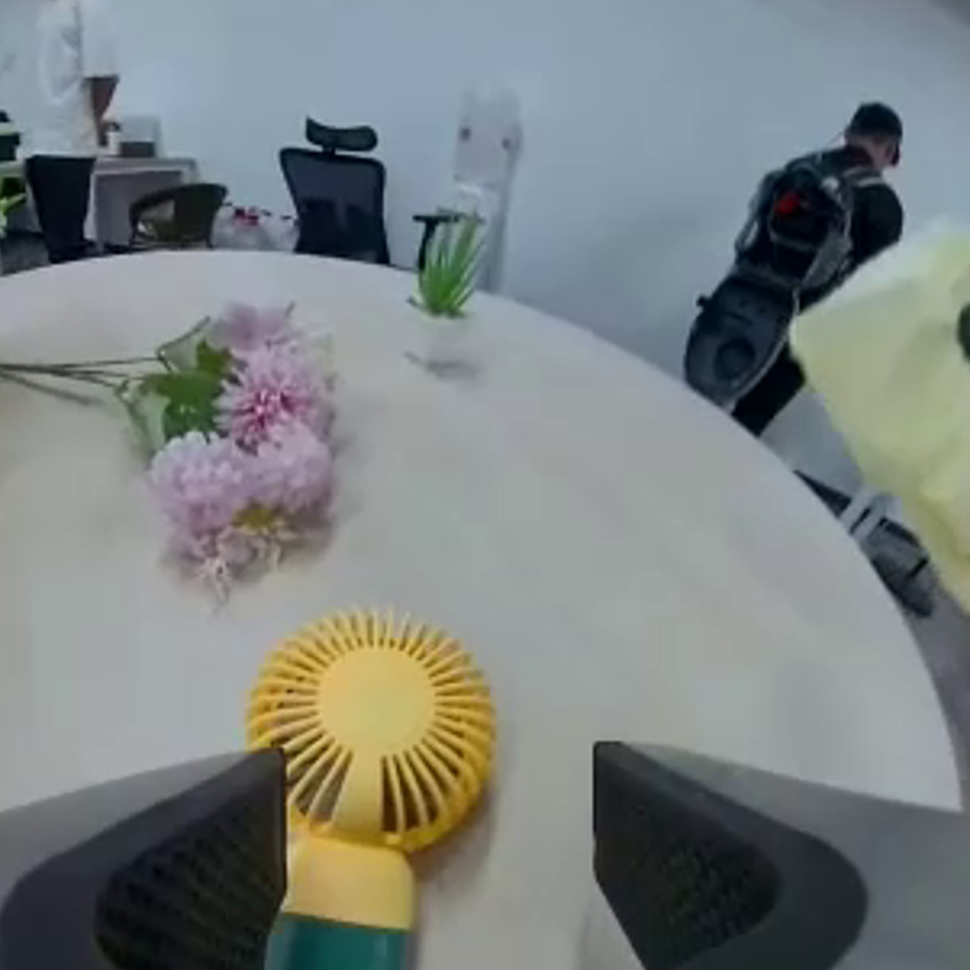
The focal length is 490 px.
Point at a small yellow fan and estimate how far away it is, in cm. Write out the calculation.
Position in the image: (378, 707)
Endpoints: (370, 613), (370, 842)
Apparent size = 842 - 613 = 229 px
Real size ≈ 7.1 cm
Depth = focal length * real size / apparent size = 490 * 7.1 / 229 = 15.2 cm
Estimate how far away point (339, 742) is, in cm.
13.6
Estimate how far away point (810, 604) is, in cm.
30.2
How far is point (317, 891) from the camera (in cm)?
11.7
